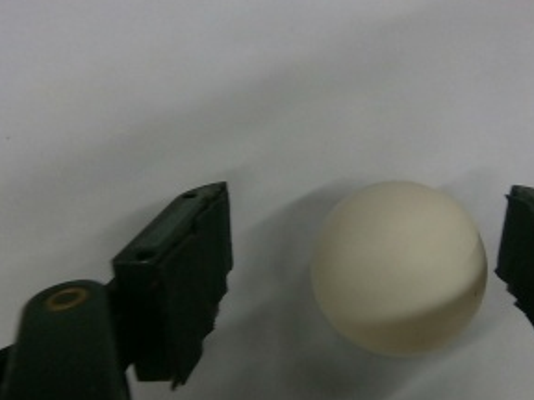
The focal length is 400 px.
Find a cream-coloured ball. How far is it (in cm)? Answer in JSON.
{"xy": [399, 254], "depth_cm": 7.7}
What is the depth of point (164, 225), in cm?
7.4
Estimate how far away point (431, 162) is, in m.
0.122
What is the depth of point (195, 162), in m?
0.116
